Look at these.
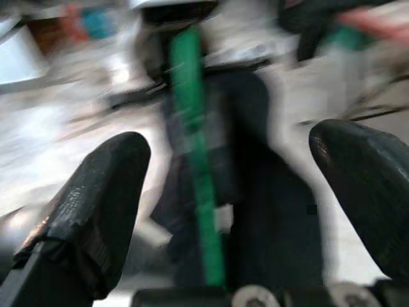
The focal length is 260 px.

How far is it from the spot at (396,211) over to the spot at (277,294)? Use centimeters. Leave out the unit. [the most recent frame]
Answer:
3.4
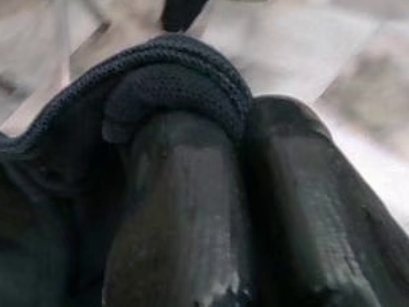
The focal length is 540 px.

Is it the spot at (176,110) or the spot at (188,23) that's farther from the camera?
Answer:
spot at (188,23)
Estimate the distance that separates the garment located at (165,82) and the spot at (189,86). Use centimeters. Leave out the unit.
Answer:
0.4
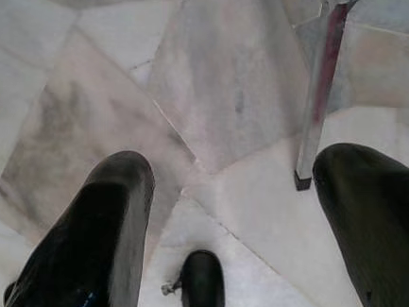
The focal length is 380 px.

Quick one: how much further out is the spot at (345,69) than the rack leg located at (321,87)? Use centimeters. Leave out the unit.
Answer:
19.8
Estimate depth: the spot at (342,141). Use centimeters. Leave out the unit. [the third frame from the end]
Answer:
8.5
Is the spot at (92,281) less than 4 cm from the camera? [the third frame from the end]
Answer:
No.
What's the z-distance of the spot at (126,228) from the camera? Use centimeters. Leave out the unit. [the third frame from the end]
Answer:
7.6
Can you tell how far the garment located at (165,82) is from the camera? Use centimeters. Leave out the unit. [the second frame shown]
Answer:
8.2
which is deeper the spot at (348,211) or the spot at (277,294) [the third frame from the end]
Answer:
spot at (348,211)
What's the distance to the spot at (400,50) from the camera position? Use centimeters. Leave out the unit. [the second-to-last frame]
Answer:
132.9
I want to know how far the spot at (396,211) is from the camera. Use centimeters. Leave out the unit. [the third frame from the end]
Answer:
6.1
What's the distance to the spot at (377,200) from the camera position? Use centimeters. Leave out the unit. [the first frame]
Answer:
6.5
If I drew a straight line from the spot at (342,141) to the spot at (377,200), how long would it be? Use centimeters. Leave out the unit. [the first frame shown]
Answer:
2.5
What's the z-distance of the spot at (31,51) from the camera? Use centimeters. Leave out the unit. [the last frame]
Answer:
69.5
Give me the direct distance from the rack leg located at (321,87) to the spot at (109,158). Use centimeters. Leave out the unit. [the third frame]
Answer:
43.9
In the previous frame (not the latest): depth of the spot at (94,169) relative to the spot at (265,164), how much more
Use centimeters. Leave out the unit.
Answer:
2.7
